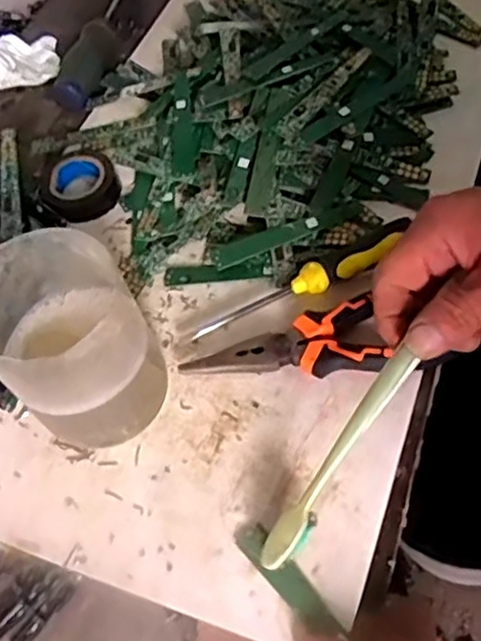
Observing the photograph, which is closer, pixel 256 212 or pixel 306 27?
pixel 256 212

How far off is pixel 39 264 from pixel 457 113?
302 mm

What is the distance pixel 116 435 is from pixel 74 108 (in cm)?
29.3

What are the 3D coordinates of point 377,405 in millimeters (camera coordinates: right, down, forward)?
(66, 41, 324)

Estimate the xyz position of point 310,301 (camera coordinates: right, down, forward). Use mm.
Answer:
(42, -12, 406)

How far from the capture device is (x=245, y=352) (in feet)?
1.256

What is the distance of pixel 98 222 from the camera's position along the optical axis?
0.463m

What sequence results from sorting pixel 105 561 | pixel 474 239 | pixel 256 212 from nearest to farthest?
pixel 474 239 < pixel 105 561 < pixel 256 212

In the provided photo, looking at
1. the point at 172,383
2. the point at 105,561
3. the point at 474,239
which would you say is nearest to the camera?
the point at 474,239

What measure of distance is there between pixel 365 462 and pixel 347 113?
0.234 m

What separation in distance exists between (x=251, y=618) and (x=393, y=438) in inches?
4.50

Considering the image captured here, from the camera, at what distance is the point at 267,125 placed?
45.0 cm

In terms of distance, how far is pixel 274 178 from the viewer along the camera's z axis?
17.49 inches

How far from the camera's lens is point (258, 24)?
521mm

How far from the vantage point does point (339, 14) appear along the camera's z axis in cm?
50.4

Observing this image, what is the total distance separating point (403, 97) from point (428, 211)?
189mm

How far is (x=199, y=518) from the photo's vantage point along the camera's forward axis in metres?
0.346

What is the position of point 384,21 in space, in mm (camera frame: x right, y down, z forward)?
(110, -230, 510)

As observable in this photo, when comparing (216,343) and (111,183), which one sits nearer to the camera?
(216,343)

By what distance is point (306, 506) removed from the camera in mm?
317

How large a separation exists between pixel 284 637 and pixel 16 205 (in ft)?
0.995

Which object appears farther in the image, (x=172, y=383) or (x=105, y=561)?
(x=172, y=383)

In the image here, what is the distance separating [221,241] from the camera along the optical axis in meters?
0.444
